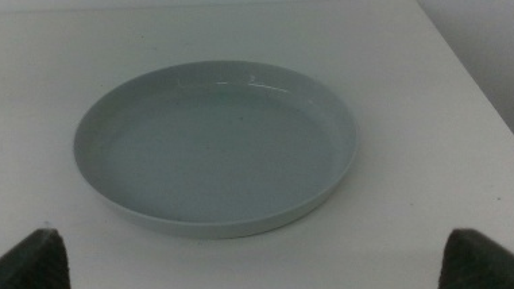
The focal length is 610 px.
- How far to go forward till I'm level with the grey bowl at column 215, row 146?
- 274 mm.
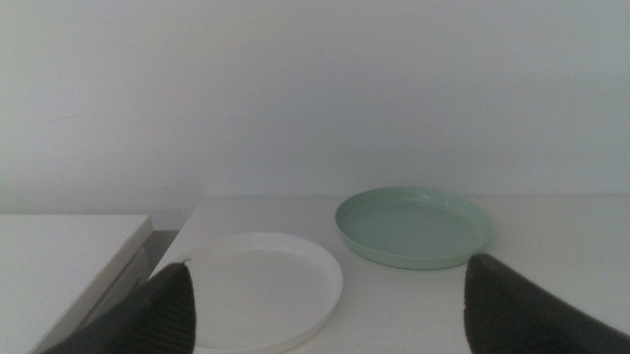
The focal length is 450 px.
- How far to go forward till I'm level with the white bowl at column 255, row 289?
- 296 mm.
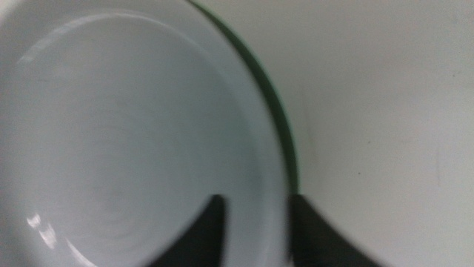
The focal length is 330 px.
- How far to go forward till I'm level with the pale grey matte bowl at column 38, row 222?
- 60 mm.
